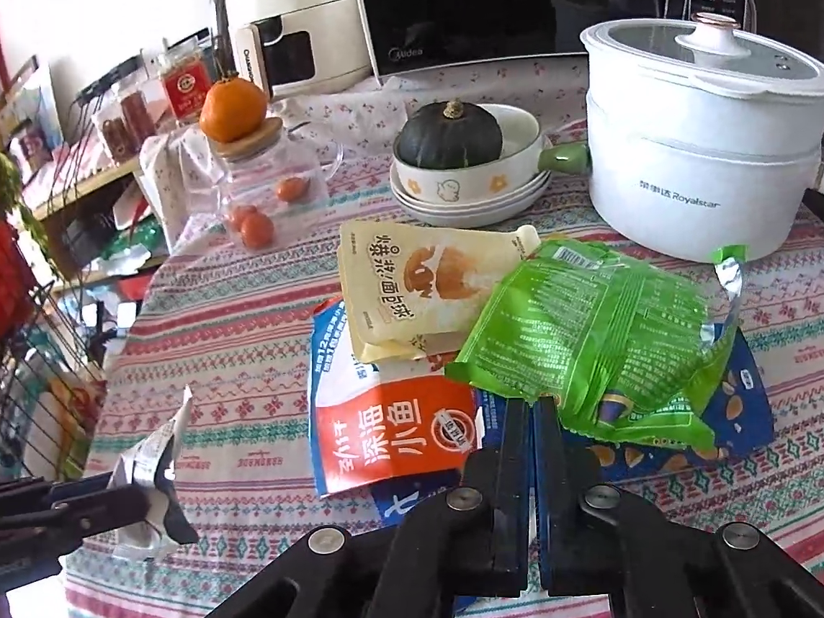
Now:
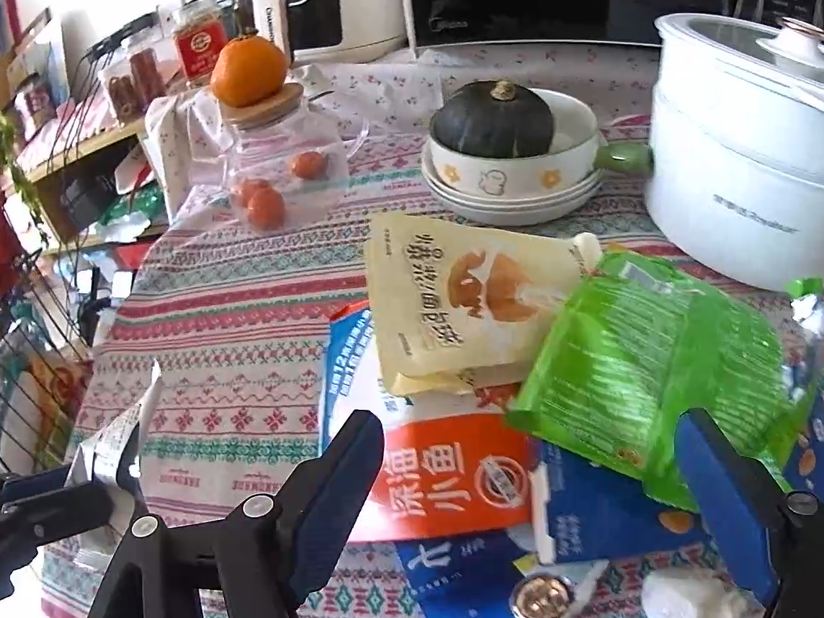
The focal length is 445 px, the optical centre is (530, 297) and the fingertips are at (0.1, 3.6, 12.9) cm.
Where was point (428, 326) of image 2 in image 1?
[387, 306]
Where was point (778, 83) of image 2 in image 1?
[677, 75]
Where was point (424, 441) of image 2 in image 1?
[388, 399]
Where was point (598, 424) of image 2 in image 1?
[523, 373]
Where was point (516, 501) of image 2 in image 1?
[465, 446]
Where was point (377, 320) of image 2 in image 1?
[349, 307]
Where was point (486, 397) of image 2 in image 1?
[438, 362]
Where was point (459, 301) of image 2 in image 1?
[414, 286]
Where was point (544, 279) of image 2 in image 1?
[488, 266]
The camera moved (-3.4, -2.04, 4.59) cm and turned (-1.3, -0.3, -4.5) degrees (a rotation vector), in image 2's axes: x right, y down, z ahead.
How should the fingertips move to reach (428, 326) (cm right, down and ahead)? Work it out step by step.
Match in image 1: (387, 306)
Lens distortion: small
Corrected for the turn = (387, 306) rotated by (1.3, 0.3, 4.5) degrees = (390, 285)
Parallax in y = 285 − 326 = -41 px
Pixels from centre = 285 − 297 = -12 px
Depth = (focal length × move down − pixels from centre × move ahead) / parallax = (445 × (-2.04) − (-12) × 4.59) / (-41) = (-907.8 − (-55.08)) / (-41) = -852.72 / (-41) = 20.8 cm
Right of the camera = (x − centre x) × depth / focal length = (428 − 530) × 20.8 / 445 = -4.8 cm
Down from the camera = (y − centre y) × depth / focal length = (326 − 297) × 20.8 / 445 = 1.4 cm
Offset = (right, down, depth) − fingertips = (-4.8, 1.4, 20.8) − (0.1, 3.6, 12.9) = (-4.9, -2.2, 7.9) cm
Between the fingers? no
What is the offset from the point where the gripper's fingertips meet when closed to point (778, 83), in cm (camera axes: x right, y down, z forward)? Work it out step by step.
Match in image 1: (677, 75)
Lens distortion: too large to triangulate
Depth by eye ≈ 20.8 cm
Right of the camera ≈ 14.4 cm
Down from the camera ≈ -12.5 cm
Offset = (right, down, depth) − fingertips = (14.4, -12.5, 20.8) − (0.1, 3.6, 12.9) = (14.3, -16.1, 7.9) cm
Between the fingers? no
